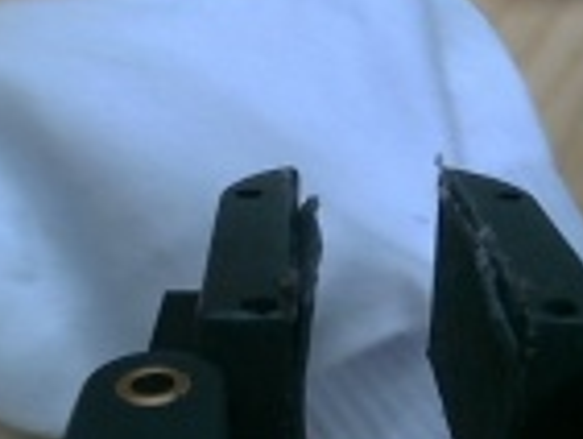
depth of point x=51, y=262: 13.0 centimeters.
point x=473, y=155 depth from viewpoint: 17.2 centimeters.
viewer distance to point x=531, y=320: 7.4 centimeters.
sensor-to-point x=283, y=333 distance: 7.7 centimeters.
point x=481, y=138 ↔ point x=155, y=420 distance: 12.2 centimeters.
distance camera to point x=175, y=47: 14.6 centimeters.
